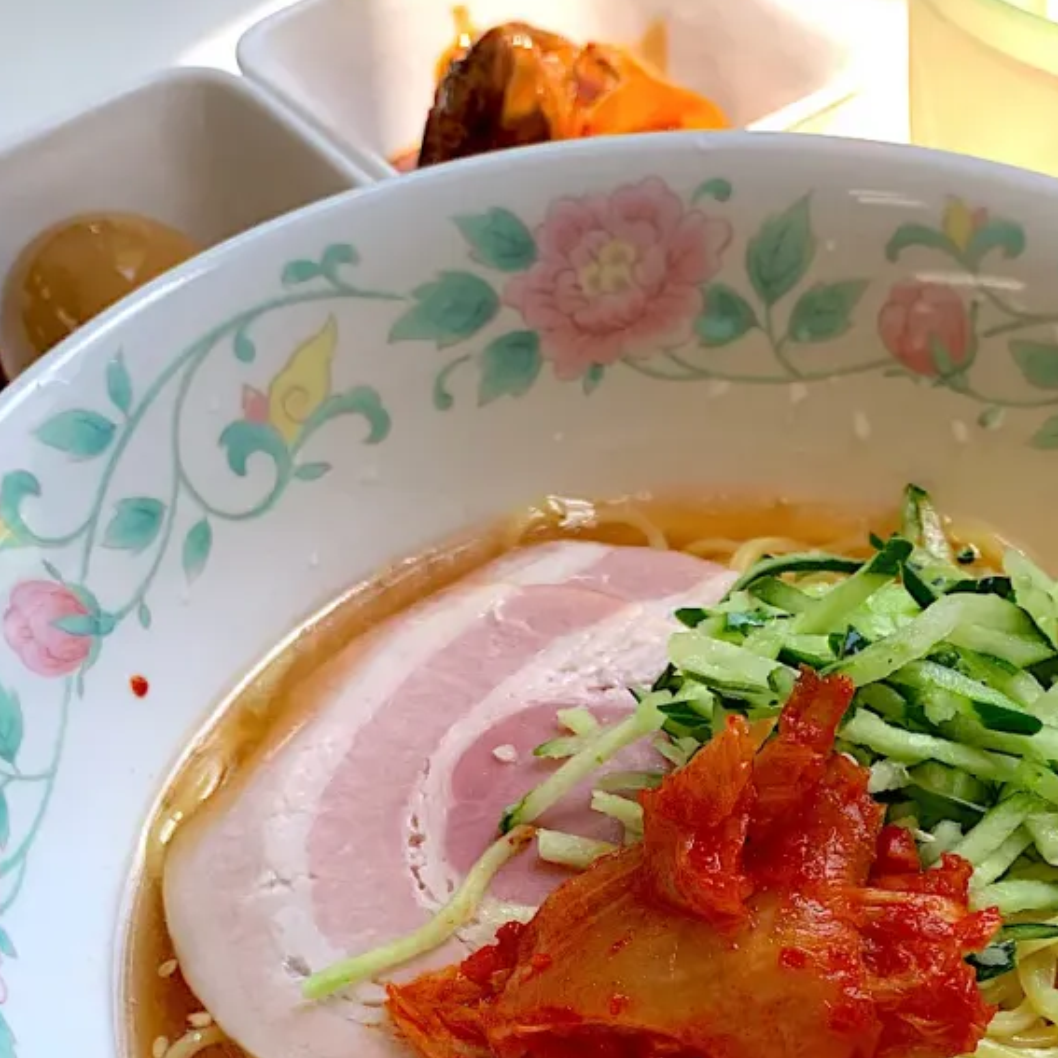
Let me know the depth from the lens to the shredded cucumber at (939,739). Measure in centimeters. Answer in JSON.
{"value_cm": 33.2}
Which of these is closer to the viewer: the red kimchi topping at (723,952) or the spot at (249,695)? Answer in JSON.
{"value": "red kimchi topping at (723,952)"}
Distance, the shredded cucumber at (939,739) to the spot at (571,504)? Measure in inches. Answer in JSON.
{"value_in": 3.2}
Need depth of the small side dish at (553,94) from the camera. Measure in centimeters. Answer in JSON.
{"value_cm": 40.9}
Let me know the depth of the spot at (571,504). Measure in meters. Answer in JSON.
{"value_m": 0.387}
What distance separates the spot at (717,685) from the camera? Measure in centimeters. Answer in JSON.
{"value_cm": 33.3}
